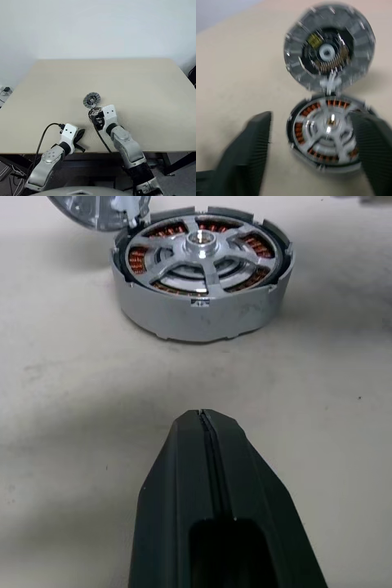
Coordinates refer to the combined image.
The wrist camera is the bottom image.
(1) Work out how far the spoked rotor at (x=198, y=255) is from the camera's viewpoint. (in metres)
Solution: 0.169 metres from the camera.
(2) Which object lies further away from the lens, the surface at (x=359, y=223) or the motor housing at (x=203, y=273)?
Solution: The surface at (x=359, y=223) is further away.
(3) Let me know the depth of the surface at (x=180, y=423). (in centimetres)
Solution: I'd estimate 9.3 centimetres.
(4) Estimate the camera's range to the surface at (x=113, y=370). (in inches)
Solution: The surface at (x=113, y=370) sits about 5.9 inches away.
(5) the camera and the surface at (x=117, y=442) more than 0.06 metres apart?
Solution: Yes.
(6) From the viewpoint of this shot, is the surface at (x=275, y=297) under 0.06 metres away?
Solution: No.
